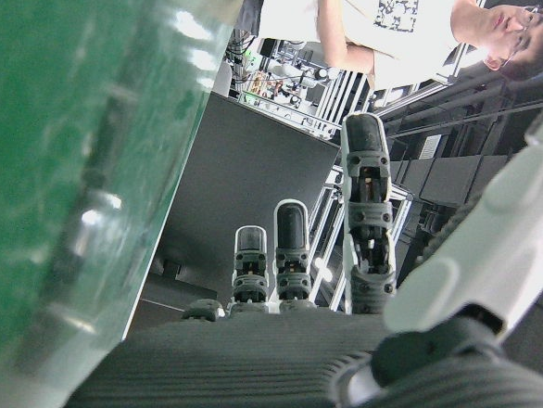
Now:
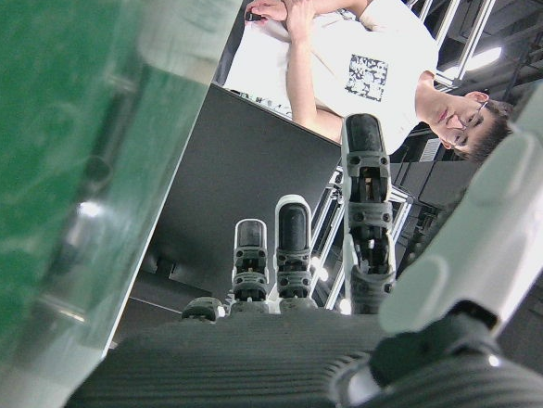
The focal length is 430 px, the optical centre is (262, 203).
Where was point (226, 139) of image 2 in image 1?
[227, 144]
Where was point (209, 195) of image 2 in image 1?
[212, 198]
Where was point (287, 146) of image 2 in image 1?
[286, 149]
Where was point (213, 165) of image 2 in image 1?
[215, 169]
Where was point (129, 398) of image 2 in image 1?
on the gripper
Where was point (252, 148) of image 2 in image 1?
[252, 152]
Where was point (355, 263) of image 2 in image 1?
moved
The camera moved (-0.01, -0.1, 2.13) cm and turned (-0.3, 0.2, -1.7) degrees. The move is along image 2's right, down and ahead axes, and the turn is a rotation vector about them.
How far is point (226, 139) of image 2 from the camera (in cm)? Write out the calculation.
In image 1: (227, 144)
Lens distortion: small
Corrected for the turn = (227, 144) rotated by (0.3, -0.2, 1.7) degrees = (227, 141)
Parallax in y = 141 - 139 = 2 px, too small to triangulate
Estimated depth ≈ 52.3 cm
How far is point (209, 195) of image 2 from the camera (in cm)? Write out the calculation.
In image 1: (212, 198)
Lens distortion: small
Corrected for the turn = (212, 198) rotated by (0.3, -0.2, 1.7) degrees = (211, 194)
Parallax in x = 211 - 209 = 2 px, too small to triangulate
Estimated depth ≈ 56.1 cm
